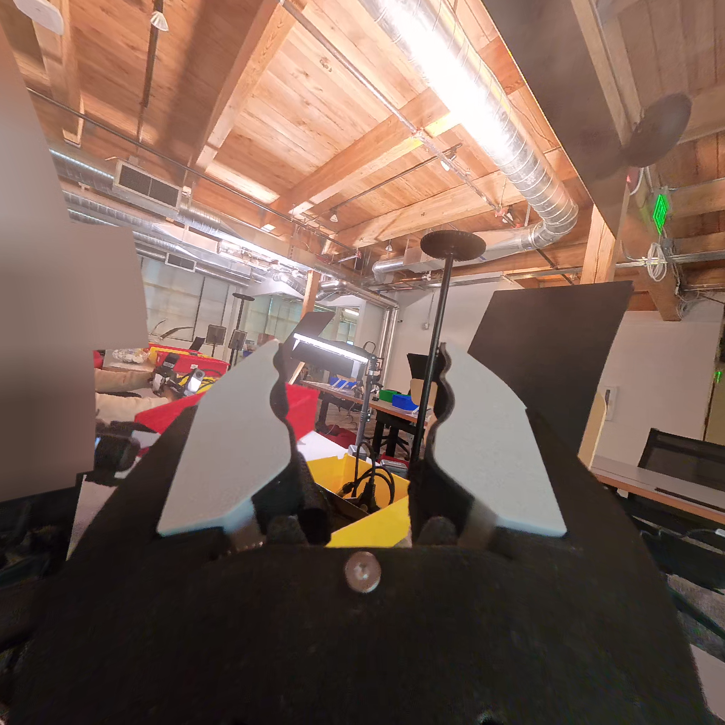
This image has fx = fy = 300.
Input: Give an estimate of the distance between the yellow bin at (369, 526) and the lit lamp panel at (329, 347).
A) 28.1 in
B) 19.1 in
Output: A)
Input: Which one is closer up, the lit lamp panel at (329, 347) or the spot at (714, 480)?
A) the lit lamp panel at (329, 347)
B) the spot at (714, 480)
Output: A)
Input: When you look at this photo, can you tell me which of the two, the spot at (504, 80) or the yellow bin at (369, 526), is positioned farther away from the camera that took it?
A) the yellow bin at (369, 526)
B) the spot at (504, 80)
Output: B)
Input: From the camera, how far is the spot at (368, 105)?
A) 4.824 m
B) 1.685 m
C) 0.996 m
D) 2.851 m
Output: D)
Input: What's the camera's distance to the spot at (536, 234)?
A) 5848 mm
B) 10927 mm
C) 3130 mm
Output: C)
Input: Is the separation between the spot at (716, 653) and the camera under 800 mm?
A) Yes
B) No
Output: B)
